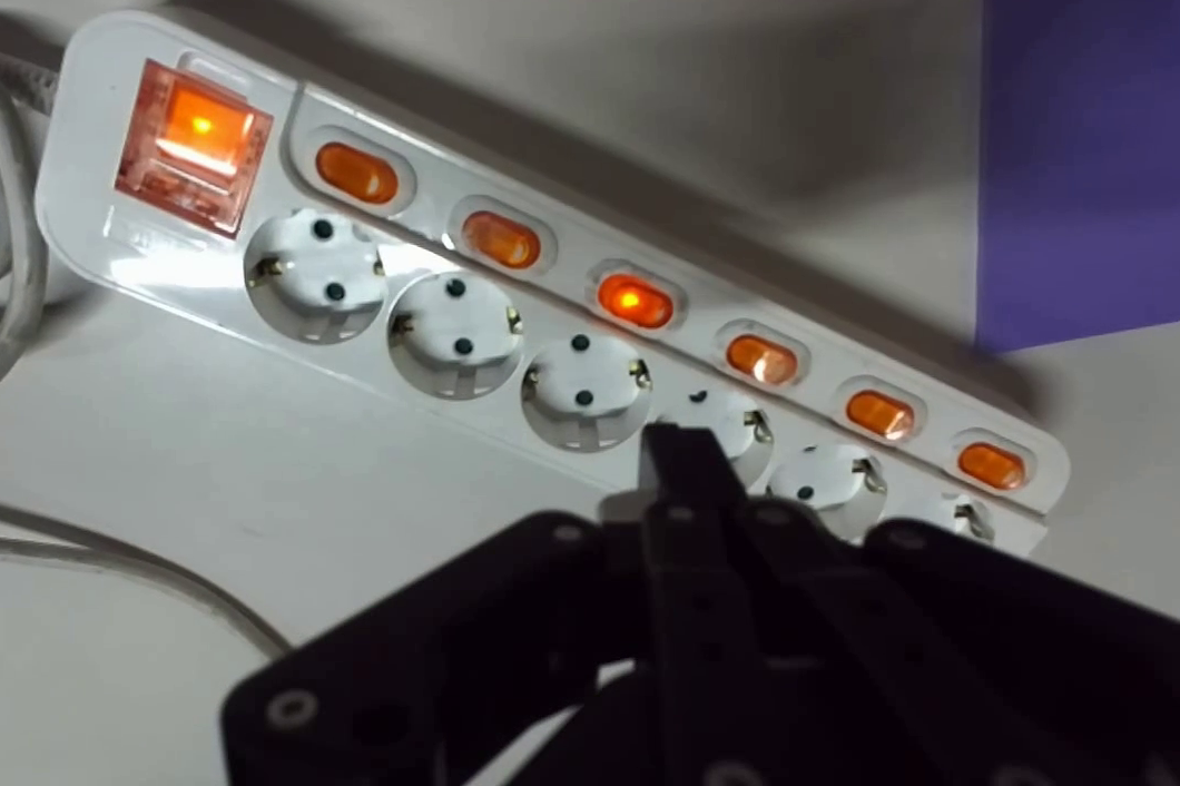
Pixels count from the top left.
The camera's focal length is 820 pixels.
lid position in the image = Not in the image.
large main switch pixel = (196, 147)
